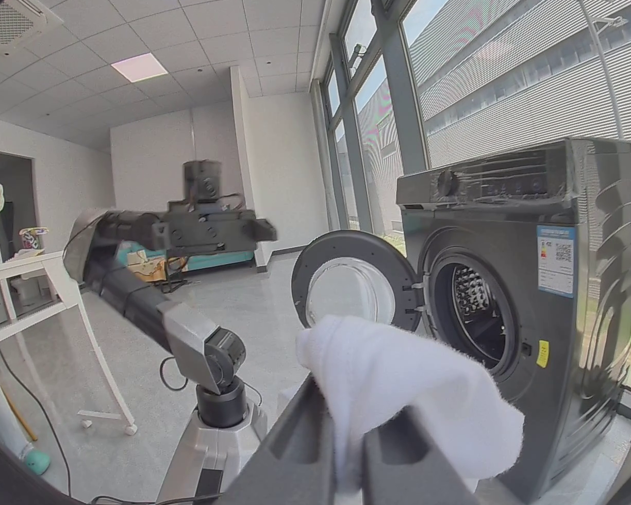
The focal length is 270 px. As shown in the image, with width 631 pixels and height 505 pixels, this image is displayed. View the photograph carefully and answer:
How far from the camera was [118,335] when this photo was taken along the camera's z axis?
2140mm

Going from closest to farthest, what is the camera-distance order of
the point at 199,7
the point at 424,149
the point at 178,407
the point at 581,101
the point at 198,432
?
1. the point at 198,432
2. the point at 581,101
3. the point at 178,407
4. the point at 424,149
5. the point at 199,7

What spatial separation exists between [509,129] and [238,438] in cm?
131.6

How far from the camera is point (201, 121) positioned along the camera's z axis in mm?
4578

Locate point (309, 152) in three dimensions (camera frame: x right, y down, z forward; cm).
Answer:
(-13.6, -185.1, 477.1)

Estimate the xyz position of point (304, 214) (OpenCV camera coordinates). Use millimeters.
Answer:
(-202, -700, 4925)

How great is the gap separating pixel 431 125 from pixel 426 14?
27.92 inches

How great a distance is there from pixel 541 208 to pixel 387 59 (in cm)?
179.9

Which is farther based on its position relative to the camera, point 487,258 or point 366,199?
point 366,199

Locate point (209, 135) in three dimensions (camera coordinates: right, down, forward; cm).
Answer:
(-206.3, -214.1, 463.9)

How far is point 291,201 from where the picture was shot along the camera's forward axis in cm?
487.1

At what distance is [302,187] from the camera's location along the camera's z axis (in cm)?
485.8

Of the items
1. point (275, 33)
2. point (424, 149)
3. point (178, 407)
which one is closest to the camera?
point (178, 407)

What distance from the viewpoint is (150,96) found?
3694mm

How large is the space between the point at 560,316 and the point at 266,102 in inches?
209.19

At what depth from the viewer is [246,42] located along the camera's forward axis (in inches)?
111.42

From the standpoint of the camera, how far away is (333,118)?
4030 mm

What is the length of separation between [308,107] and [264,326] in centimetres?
420.4

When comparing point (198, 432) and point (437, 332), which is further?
point (437, 332)

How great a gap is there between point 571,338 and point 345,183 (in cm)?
419.8

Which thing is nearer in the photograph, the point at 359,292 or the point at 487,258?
the point at 487,258

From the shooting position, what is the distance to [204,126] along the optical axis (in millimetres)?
4602

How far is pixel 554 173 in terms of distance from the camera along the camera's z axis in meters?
0.29
